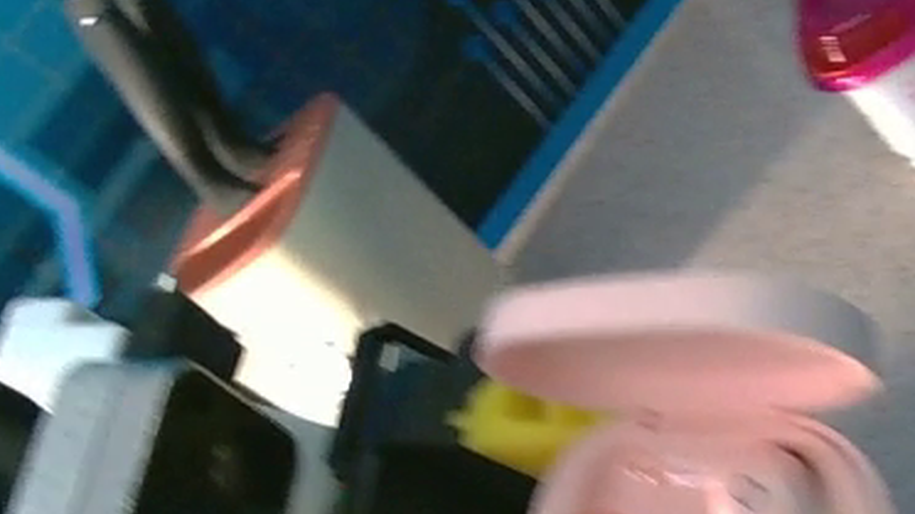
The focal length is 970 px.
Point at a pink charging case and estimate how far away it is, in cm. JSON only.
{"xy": [712, 367], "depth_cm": 14.1}
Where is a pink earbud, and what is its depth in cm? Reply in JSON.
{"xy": [768, 507], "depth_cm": 13.6}
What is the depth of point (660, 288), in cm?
12.8
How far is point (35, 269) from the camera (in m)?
0.657
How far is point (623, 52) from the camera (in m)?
0.805
